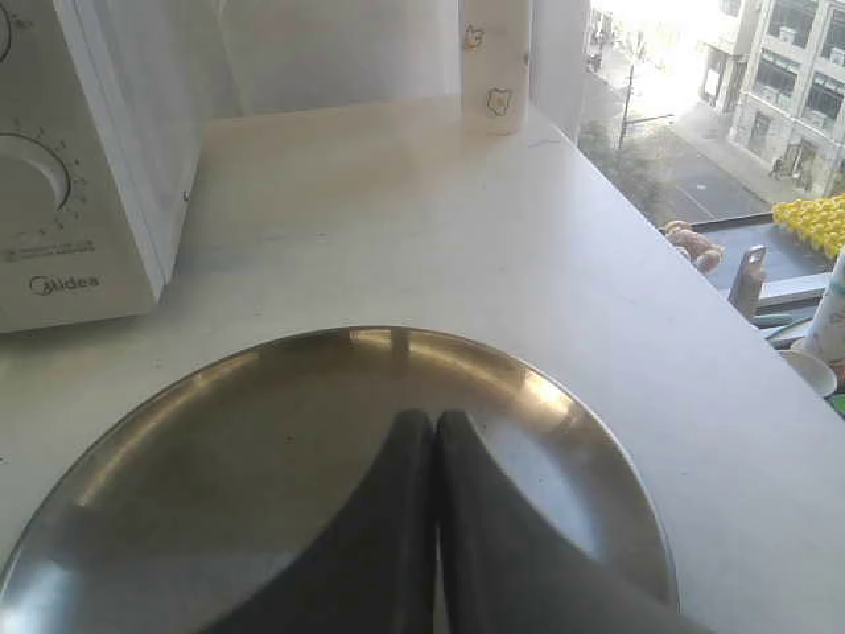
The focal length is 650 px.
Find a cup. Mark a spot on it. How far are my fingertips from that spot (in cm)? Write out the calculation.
Where the fingertips would meet: at (418, 461), depth ≈ 12.0 cm
Cup: at (495, 61), depth ≈ 61.4 cm
Forward = object depth − fingertip depth = 61.4 − 12.0 = 49.4 cm
Right of the fingertips ≈ 7.1 cm
Down from the fingertips ≈ -24.5 cm
Straight-line distance = √(forward² + right² + down²) = √(49.4² + 7.1² + (-24.5)²) = 55.6 cm
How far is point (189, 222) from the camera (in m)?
0.519
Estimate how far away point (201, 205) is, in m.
0.545
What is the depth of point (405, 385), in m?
0.333
